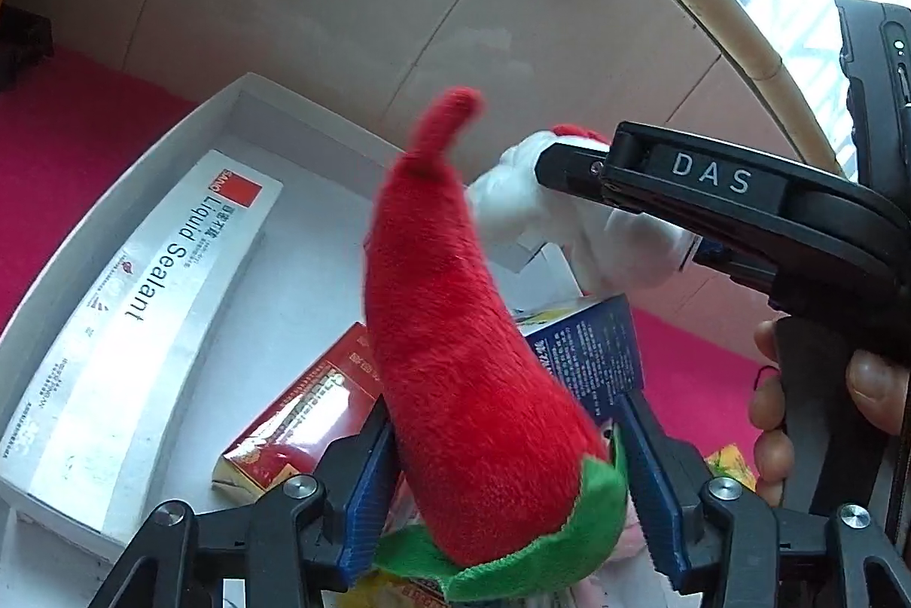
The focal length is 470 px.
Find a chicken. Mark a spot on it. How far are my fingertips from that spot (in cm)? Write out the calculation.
Where the fingertips would meet: at (510, 411), depth ≈ 13.1 cm
Chicken: at (615, 242), depth ≈ 17.6 cm
Ahead = object depth - fingertip depth = 17.6 - 13.1 = 4.5 cm
Right of the fingertips ≈ 4.1 cm
Down from the fingertips ≈ -5.3 cm
Distance = √(ahead² + right² + down²) = √(4.5² + 4.1² + (-5.3)²) = 8.1 cm
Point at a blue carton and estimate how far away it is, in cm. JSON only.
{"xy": [592, 347], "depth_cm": 19.0}
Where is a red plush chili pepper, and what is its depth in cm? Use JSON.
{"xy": [464, 370], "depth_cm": 9.3}
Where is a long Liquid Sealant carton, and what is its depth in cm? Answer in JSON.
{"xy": [133, 340], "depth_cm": 9.9}
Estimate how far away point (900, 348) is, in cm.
8.6
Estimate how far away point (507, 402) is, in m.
0.090
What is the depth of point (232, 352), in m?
0.153
